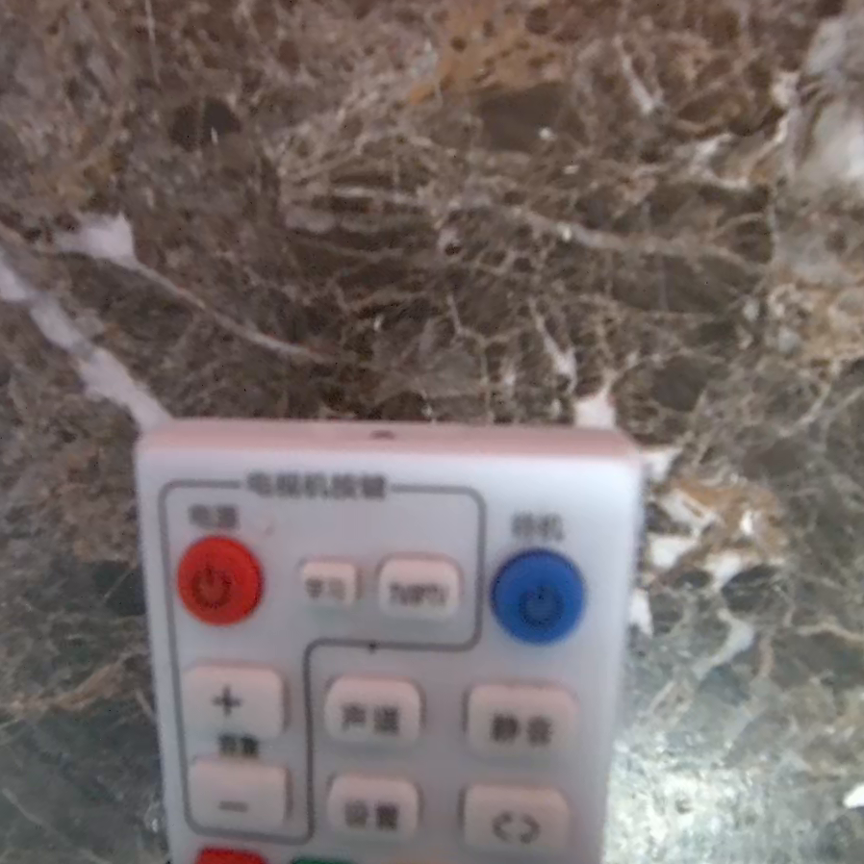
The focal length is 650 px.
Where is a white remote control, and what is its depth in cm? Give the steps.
Position in the image: (393, 576)
Opposite edges: (163, 764), (609, 764)
Span in the image = 609 - 163 = 446 px
Physical span ≈ 4.5 cm
Distance from the camera = focal length · physical span / span in the image = 650 · 4.5 / 446 = 6.6 cm
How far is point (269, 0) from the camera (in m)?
0.09
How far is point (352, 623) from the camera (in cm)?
6.2
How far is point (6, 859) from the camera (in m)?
0.11
